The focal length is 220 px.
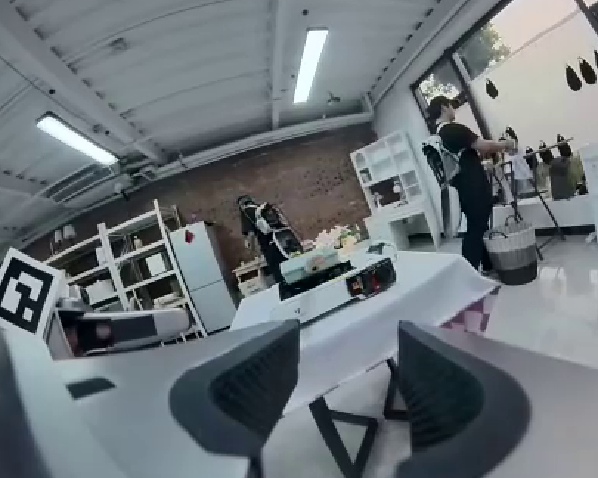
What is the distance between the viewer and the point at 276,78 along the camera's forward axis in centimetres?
231.2

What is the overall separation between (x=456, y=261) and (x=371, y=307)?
278mm

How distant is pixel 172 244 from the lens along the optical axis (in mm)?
3133

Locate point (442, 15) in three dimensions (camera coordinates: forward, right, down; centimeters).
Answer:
(145.4, 149.4, -254.3)

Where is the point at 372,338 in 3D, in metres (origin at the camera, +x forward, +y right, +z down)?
(0.479, 0.162, 0.234)

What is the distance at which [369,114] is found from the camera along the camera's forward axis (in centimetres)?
359.1

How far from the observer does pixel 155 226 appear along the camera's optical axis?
350.4 centimetres

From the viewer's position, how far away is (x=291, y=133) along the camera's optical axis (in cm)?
354.9

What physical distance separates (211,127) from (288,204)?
1.79 meters

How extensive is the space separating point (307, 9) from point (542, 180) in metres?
3.03

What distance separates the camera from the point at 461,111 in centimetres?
218.2

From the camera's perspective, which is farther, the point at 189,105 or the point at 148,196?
the point at 148,196

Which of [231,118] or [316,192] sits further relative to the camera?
[316,192]

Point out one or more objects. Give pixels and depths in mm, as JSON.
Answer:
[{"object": "stove", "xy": [344, 281], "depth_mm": 553}]

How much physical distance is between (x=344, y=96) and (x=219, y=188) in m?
2.73

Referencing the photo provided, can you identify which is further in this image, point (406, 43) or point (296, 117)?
point (296, 117)

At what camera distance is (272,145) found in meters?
3.82

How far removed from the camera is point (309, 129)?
356.6 cm
